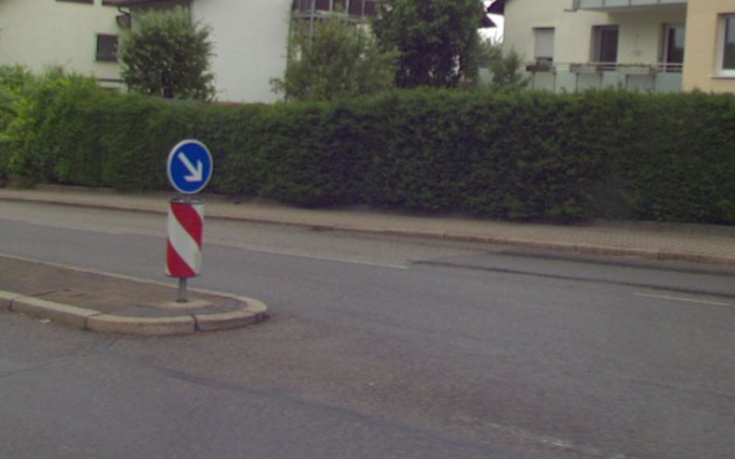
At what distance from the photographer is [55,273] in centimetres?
1015

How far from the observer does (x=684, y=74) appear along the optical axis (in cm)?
2315

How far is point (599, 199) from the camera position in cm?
1523

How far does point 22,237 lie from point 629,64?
18.1 meters

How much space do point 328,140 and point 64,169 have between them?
10436 mm

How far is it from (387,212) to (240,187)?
4.35m

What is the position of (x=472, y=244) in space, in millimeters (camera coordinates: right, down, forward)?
(1623, 201, 14585)

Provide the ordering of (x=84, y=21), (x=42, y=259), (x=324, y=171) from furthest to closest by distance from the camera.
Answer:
(x=84, y=21) → (x=324, y=171) → (x=42, y=259)

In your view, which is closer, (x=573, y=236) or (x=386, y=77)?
(x=573, y=236)

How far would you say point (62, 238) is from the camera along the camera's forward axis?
1507cm

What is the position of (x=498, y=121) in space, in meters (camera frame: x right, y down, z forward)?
(2.32, -1.86, 16.35)

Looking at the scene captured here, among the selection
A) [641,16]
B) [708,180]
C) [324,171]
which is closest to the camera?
[708,180]

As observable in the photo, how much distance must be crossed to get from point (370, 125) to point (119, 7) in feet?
89.4

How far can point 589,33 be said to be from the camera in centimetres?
2824

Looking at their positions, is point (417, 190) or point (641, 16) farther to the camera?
point (641, 16)

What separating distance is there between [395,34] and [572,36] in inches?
231

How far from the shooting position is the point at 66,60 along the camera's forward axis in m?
48.1

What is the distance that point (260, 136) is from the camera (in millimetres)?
20524

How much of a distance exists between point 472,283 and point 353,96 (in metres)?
6.55

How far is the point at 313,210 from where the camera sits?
1960 cm

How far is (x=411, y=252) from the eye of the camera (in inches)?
544

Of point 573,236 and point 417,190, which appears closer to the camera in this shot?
point 573,236

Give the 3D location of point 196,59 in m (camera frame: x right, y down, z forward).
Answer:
(-5.48, -5.28, 29.44)
